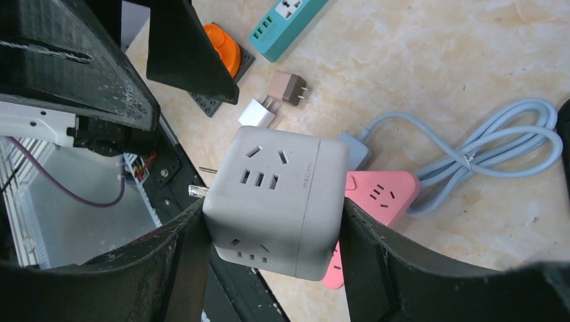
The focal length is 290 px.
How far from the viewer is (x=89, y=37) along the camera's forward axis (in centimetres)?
11.4

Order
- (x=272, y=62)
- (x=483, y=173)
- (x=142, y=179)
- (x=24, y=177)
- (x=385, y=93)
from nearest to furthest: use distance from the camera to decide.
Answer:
(x=483, y=173)
(x=385, y=93)
(x=272, y=62)
(x=142, y=179)
(x=24, y=177)

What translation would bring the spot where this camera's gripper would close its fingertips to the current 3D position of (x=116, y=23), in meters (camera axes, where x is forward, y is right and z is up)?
(0.046, -0.110, 0.115)

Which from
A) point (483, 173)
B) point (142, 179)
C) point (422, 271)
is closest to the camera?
point (422, 271)

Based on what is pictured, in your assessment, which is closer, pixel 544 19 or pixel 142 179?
pixel 544 19

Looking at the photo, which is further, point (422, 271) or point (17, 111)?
point (17, 111)

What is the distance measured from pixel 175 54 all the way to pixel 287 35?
0.263 meters

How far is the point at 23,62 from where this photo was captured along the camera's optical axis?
122 millimetres

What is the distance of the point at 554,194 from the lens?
284 millimetres

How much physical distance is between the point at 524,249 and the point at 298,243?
299 mm

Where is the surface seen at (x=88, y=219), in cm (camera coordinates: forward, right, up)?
(63.5, -43.4, -12.4)

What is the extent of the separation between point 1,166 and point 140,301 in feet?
3.842

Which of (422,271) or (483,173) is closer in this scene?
(422,271)

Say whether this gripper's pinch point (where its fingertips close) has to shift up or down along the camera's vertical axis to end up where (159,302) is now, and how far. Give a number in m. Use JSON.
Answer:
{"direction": "down", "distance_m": 0.017}

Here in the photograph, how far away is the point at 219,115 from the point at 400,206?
338 millimetres

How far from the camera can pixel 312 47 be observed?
0.433m

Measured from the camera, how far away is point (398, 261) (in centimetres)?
7.3

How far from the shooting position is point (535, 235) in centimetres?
28.7

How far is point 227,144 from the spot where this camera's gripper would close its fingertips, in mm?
352

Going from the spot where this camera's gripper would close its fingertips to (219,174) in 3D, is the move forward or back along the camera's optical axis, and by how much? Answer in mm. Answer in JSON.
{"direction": "back", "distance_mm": 22}

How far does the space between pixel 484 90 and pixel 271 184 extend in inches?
12.51

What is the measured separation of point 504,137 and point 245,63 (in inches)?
14.58

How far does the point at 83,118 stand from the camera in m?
0.425

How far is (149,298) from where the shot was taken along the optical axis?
7.1cm

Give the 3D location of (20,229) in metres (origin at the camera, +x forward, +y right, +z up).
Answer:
(0.774, -0.713, -0.178)

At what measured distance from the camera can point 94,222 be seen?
623 millimetres

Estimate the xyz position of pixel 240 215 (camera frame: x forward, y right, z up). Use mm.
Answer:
(115, -18, -21)
